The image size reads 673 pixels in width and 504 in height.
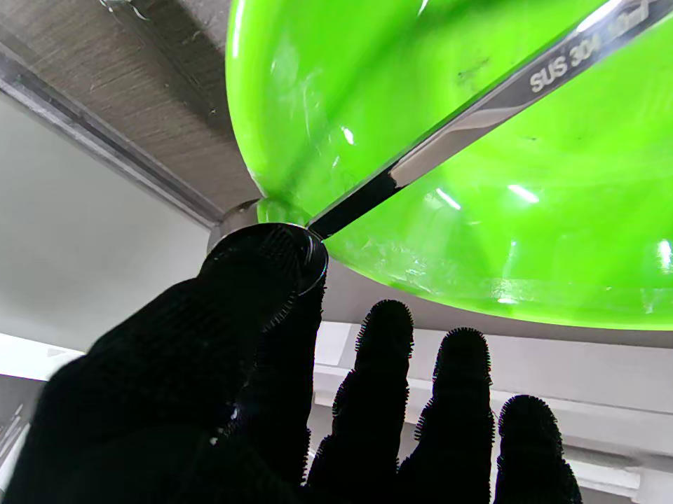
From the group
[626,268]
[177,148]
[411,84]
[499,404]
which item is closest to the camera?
[411,84]

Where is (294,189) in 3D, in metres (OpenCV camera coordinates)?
(-0.013, -0.019, 0.118)

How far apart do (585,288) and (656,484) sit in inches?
9.96

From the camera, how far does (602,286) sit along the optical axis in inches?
5.68

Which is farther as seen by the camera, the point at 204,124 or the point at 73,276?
the point at 204,124

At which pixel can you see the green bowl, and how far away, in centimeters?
[530, 231], 15.0 centimeters

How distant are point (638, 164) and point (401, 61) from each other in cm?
9.0

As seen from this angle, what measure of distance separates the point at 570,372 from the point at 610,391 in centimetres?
3.3

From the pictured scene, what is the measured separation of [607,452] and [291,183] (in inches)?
13.72

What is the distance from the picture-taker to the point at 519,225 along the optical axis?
150 mm

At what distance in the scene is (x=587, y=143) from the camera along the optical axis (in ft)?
0.428

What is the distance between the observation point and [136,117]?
18.1 centimetres

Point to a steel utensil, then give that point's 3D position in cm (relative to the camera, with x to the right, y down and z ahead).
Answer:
(516, 84), at (3.7, -3.4, 8.0)

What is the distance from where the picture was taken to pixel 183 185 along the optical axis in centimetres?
23.4

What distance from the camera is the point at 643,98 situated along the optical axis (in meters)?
0.113

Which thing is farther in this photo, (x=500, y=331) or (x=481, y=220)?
(x=500, y=331)

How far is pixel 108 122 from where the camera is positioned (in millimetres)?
189

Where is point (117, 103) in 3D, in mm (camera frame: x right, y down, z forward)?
(-98, -66, 174)

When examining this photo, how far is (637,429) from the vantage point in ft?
0.987
